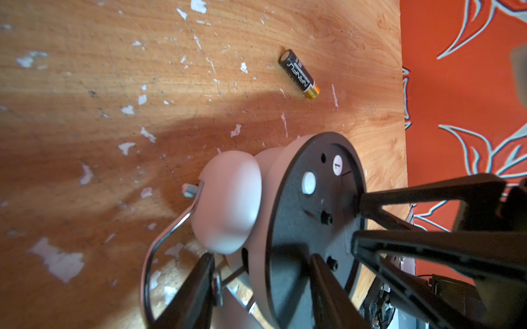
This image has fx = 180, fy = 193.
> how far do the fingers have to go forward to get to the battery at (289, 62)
4 in
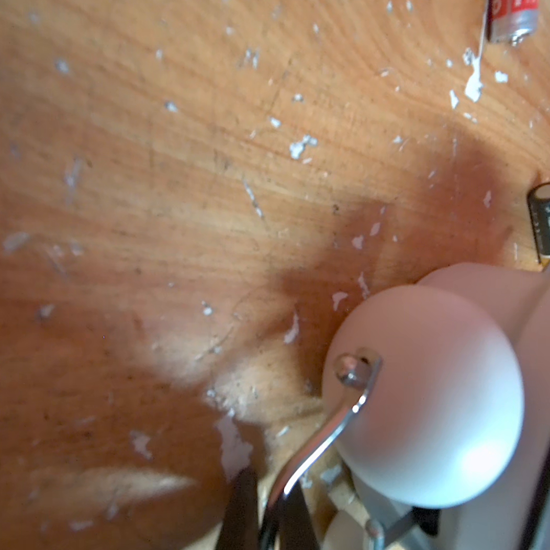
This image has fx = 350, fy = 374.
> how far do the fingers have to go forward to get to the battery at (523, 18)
3 in
